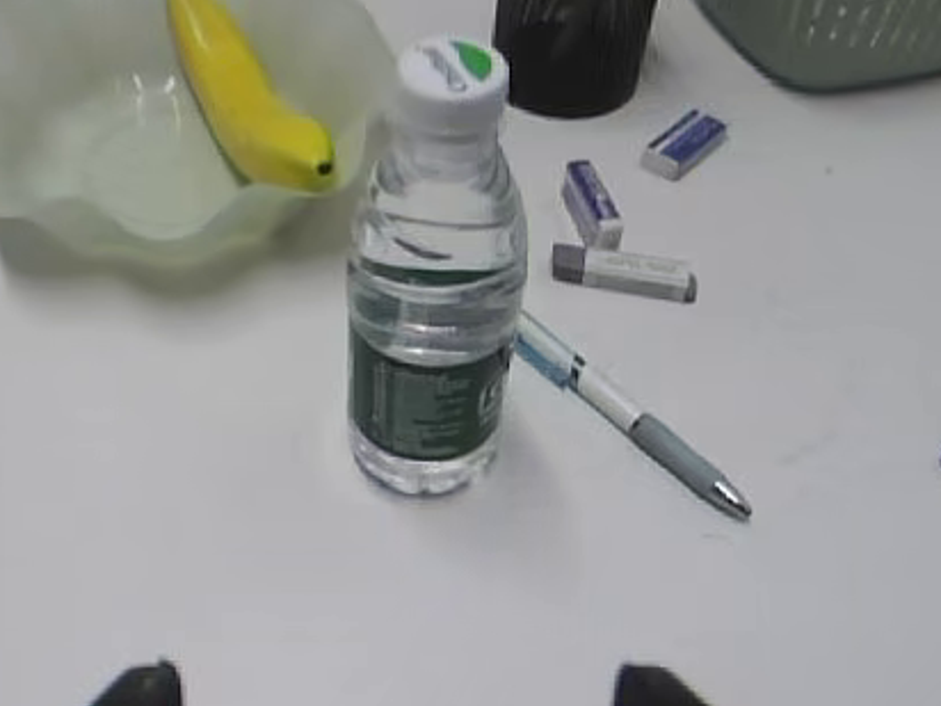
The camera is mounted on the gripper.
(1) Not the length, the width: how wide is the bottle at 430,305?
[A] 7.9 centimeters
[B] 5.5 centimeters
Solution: [B]
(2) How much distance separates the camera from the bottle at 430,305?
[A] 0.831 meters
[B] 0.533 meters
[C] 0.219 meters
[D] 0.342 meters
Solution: [D]
